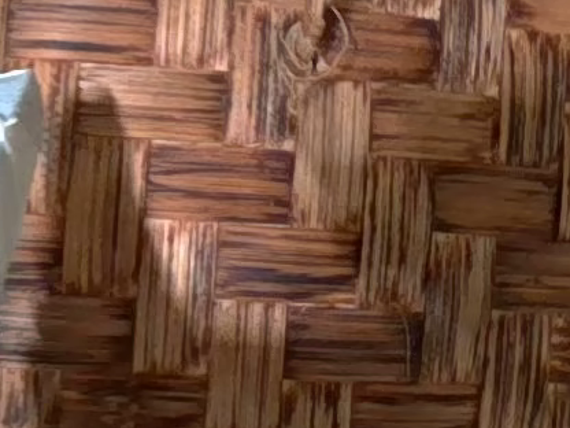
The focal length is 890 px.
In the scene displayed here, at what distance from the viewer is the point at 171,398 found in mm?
154

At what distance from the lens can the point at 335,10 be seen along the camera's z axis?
156 mm

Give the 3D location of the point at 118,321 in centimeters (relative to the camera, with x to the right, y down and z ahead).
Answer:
(-2.8, 1.8, 15.2)

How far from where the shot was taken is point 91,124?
150 mm

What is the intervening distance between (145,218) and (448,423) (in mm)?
65

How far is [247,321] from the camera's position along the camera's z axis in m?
0.15

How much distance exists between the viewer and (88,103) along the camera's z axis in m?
0.15

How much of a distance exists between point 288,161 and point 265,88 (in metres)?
0.01

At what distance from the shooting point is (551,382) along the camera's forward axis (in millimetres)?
165

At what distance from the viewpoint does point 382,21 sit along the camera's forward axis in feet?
0.52

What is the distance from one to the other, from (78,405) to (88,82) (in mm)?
55

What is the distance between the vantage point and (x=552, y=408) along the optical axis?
0.543ft

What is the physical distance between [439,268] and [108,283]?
0.191 ft

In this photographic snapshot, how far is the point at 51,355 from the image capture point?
15.1cm

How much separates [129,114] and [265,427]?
0.193 feet

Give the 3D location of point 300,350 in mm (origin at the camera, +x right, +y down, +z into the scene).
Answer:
(3, 23, 156)

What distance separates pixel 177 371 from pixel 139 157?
0.04 meters

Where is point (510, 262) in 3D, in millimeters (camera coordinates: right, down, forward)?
(41, 8, 163)
